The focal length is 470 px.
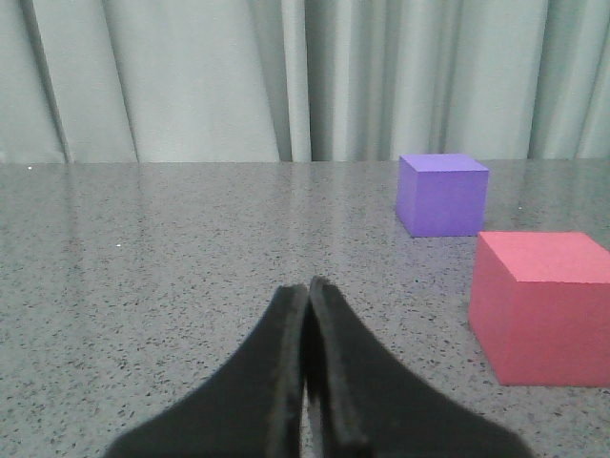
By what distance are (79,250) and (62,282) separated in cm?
5.4

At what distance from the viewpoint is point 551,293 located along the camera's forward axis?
21.6 centimetres

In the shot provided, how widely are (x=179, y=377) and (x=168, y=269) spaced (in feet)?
0.412

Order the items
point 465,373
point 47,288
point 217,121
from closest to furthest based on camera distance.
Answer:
point 465,373
point 47,288
point 217,121

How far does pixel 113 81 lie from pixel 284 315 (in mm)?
597

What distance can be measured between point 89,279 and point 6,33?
419 millimetres

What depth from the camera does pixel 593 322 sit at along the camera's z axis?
0.220m

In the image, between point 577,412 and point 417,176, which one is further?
point 417,176

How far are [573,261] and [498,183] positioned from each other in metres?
0.339

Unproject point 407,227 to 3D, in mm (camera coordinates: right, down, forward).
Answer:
(91, 18, 418)

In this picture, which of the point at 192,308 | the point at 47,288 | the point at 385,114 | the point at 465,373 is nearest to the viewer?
the point at 465,373

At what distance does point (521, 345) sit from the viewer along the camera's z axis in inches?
8.92

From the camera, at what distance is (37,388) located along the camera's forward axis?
23.5cm

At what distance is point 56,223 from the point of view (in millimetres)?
443

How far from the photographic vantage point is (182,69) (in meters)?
0.613

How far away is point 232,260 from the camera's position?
36.5cm

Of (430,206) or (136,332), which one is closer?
(136,332)

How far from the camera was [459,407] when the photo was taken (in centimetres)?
6.7

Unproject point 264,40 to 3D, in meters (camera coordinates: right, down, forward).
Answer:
(-0.055, -0.223, 0.626)

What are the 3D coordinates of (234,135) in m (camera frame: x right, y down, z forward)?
(-0.097, -0.099, 0.643)

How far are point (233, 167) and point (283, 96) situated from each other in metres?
0.123

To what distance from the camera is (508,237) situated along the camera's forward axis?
26.3cm

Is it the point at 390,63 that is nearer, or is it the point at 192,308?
the point at 192,308
